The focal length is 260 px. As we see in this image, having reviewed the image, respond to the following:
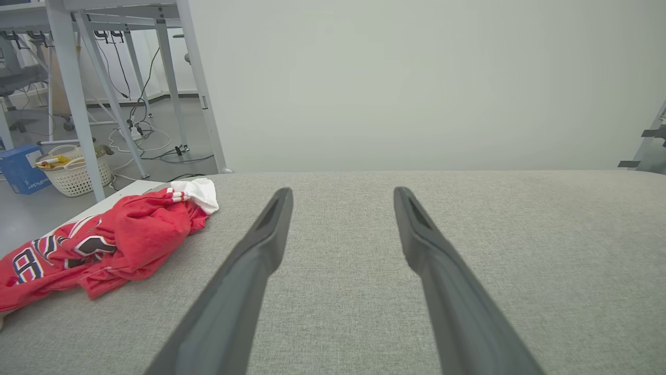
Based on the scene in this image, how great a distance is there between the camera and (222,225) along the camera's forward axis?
33.4 cm

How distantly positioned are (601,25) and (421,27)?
399mm

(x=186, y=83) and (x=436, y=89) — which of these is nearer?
(x=436, y=89)

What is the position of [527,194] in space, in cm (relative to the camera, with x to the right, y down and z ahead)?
(30.3, 2.4, 38.5)

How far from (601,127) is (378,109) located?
23.25 inches

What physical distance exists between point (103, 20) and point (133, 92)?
1.632 meters

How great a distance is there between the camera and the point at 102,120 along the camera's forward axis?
2.137 meters

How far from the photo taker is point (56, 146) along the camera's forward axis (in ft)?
5.258

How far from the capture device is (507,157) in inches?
27.03

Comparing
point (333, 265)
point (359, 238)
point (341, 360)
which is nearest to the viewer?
point (341, 360)

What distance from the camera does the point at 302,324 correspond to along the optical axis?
21.7cm

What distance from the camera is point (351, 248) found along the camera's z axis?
0.949 ft

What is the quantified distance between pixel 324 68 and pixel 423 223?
1.934 feet

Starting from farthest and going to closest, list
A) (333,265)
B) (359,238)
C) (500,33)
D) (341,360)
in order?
(500,33), (359,238), (333,265), (341,360)

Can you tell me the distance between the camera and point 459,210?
13.64 inches

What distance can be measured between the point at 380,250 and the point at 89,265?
1.005 ft

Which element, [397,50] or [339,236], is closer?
[339,236]

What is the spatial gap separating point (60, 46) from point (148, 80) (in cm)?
224.8

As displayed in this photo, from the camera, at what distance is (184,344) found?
0.165 feet

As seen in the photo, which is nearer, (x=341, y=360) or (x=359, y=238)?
(x=341, y=360)

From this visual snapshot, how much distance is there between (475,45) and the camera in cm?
55.7

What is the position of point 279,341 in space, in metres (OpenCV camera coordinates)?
(-0.044, 0.135, 0.206)

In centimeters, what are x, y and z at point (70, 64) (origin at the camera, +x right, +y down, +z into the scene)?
(-83.3, -36.3, 76.1)
